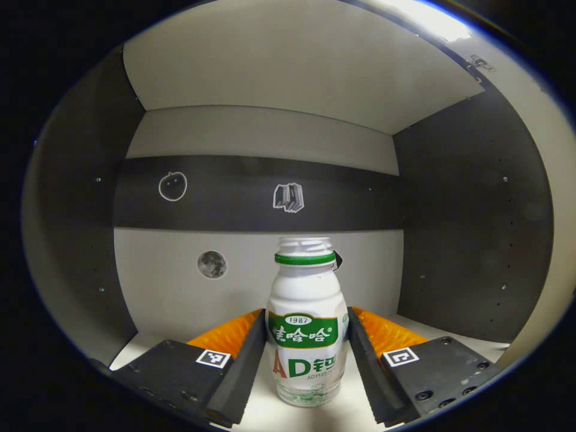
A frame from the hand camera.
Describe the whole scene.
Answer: A wide-angle view looks into a box-like space with dark side walls and a pale back wall crossed by a black band. Two simple white outline drawings are on the band, and a round moon picture is below it. In front, a white bottle stands upright between two gripper fingers that have square black-and-white markers at their bases.
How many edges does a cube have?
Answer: Twelve
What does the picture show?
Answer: A gripper with black and orange fingers is around a small white bottle with green and red print.
How wide does the hand have to open to take the small book drawing located at (x=288, y=198)? Tell me briefly.
Answer: Looks like 4.2 cm.
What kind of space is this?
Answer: A box-like enclosure with grey and black walls
